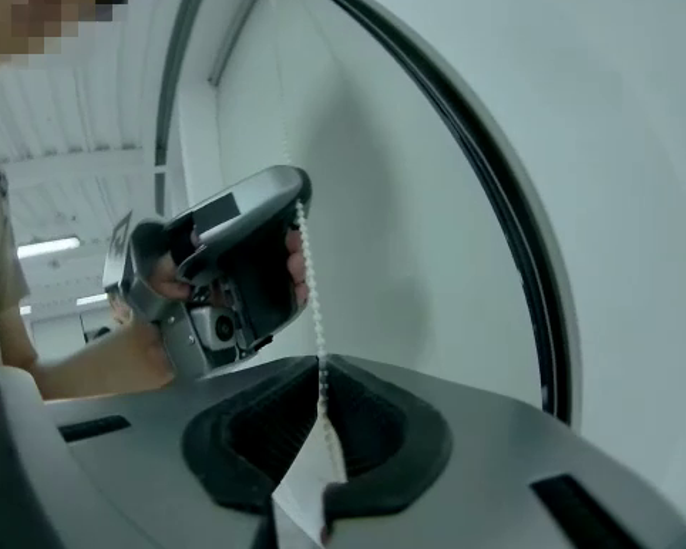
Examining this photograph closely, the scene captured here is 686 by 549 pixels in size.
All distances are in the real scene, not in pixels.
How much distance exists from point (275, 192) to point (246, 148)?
26.64 inches

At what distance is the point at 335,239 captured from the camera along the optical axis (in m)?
0.401

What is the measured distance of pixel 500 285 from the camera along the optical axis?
228mm

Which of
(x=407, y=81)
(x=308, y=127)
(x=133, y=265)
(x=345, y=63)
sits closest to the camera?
(x=133, y=265)

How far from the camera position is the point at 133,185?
5.028 ft

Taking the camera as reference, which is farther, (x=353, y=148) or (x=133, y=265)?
(x=353, y=148)

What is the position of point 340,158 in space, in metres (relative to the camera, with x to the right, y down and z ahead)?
(-0.001, -0.208, 0.356)

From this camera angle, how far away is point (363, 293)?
375 millimetres

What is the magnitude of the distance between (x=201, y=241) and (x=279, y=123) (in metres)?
0.519

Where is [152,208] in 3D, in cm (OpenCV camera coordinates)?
(-213.7, -71.1, 183.6)

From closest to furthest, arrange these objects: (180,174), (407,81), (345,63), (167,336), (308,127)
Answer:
1. (167,336)
2. (407,81)
3. (345,63)
4. (308,127)
5. (180,174)

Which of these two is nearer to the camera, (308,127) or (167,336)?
(167,336)

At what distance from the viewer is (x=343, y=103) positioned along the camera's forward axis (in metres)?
0.324

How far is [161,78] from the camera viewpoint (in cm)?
69.8

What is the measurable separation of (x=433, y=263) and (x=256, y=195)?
242 mm

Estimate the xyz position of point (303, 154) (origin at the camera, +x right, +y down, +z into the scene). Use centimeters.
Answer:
(-8.2, -26.1, 42.1)

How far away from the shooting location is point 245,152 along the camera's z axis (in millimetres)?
620

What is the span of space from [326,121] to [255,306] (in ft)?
1.260

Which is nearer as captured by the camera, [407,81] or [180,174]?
[407,81]

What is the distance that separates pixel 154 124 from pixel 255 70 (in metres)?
1.157

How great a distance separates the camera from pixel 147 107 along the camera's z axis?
2.730 feet

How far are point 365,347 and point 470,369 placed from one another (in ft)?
0.599

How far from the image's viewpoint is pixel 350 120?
0.323m
